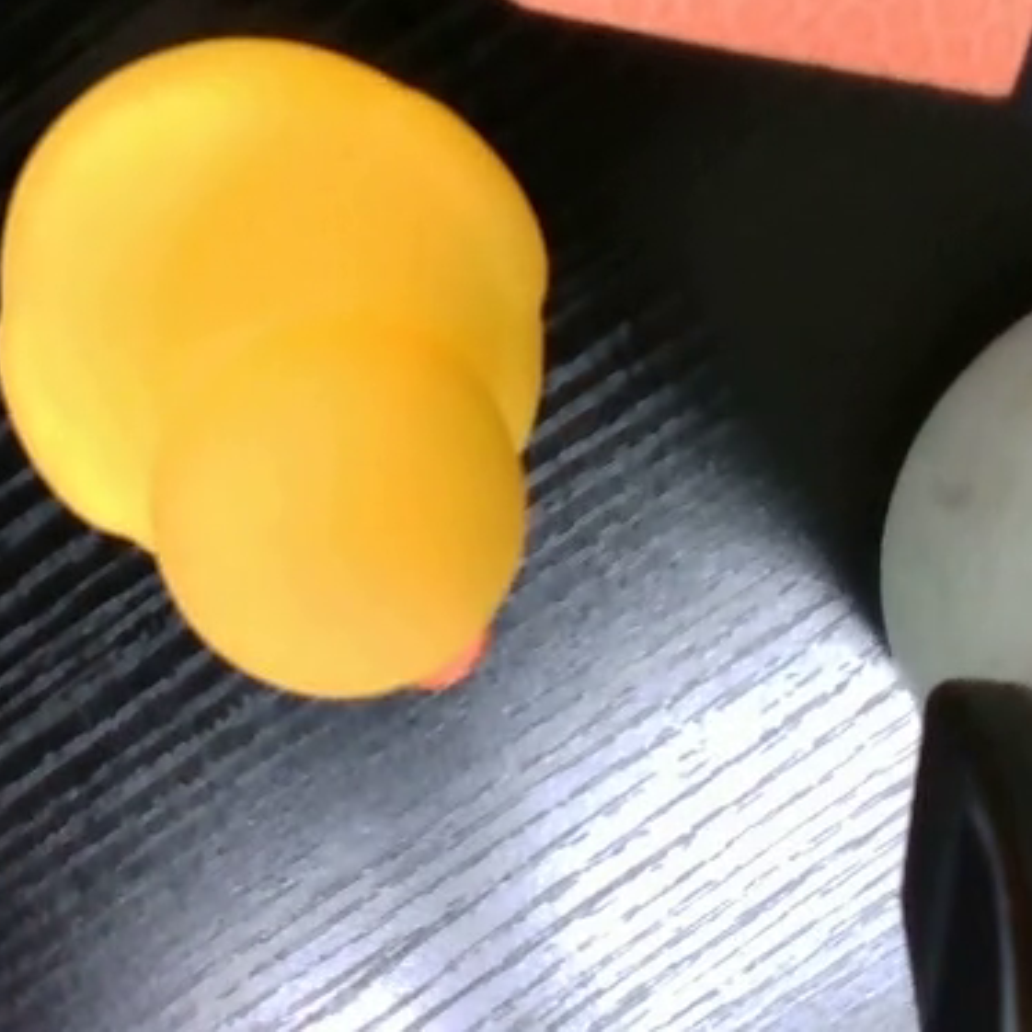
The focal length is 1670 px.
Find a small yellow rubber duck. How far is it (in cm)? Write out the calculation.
Location: (274, 266)
Edges: (233, 663), (301, 45)
Apparent size = sqrt((301 - 233)**2 + (663 - 45)**2) = 622 px
Actual size ~ 4.6 cm
Distance = focal length * actual size / apparent size = 1670 * 4.6 / 622 = 12.4 cm
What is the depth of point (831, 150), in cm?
14.8
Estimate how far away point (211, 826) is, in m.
0.161
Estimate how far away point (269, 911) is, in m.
0.165
